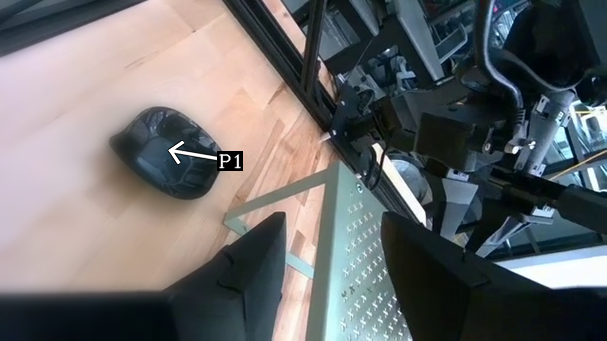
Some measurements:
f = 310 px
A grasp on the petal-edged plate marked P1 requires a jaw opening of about 3 in.
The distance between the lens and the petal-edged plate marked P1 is 11 in.
